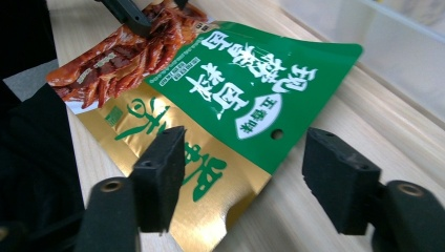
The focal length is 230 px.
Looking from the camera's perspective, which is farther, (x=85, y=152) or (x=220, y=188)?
(x=85, y=152)

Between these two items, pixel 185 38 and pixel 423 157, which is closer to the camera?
pixel 423 157

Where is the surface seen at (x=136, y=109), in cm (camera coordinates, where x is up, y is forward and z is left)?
(1.2, 17.4, 6.5)

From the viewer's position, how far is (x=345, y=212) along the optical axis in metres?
0.070

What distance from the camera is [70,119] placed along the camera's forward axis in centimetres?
19.6

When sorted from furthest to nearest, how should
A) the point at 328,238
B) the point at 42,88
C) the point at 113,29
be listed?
the point at 42,88, the point at 113,29, the point at 328,238

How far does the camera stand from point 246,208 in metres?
0.130

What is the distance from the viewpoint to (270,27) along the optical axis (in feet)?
0.697

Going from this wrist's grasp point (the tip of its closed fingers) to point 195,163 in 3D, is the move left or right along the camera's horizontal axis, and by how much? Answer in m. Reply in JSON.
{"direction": "left", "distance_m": 0.026}

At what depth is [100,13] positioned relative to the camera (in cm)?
28.9

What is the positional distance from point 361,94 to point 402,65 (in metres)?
0.028

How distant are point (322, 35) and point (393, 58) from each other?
0.207 feet

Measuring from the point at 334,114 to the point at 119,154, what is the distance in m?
0.153

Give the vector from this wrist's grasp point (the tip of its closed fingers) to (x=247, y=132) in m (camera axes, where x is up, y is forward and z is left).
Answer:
(0.002, 0.035, -0.007)

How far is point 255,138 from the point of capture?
14.5 centimetres

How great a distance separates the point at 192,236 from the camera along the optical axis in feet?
0.416

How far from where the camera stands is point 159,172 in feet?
0.224

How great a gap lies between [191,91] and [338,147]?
4.60 inches

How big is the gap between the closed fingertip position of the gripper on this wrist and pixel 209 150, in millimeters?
40

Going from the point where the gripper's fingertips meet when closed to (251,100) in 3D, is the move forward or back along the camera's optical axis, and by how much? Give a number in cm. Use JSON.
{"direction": "forward", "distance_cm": 4.6}

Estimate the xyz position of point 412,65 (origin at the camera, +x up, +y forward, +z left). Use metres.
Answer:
(0.035, 0.131, -0.110)

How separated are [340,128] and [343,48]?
6.2cm

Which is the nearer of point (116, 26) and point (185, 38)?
point (185, 38)

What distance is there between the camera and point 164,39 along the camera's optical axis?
212mm

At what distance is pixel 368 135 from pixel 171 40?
0.573 feet

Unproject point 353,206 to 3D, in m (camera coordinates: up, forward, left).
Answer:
(-0.024, 0.068, -0.039)

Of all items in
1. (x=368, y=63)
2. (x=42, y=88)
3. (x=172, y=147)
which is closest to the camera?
(x=172, y=147)
